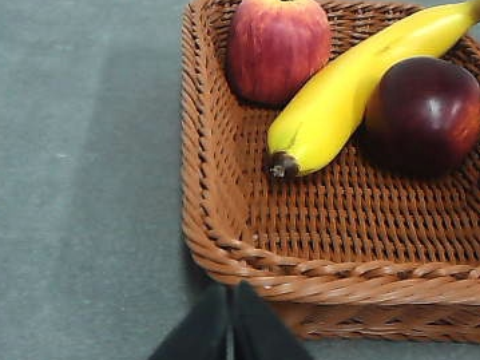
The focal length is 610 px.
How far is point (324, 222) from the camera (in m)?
0.324
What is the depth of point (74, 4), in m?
0.576
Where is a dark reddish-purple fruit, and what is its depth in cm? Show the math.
Pixel: (424, 113)
Edges: (409, 175), (438, 59)
Apparent size = √((438 − 409)² + (175 − 59)²) = 120 px
True size ≈ 6.8 cm
Distance = focal length × true size / apparent size = 610 × 6.8 / 120 = 34.6 cm
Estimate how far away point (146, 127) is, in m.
0.400
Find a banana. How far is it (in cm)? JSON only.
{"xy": [361, 76], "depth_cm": 37.0}
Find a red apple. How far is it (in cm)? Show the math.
Pixel: (277, 46)
Edges: (226, 49), (329, 49)
Apparent size = 329 − 226 = 103 px
True size ≈ 6.8 cm
Distance = focal length × true size / apparent size = 610 × 6.8 / 103 = 40.3 cm
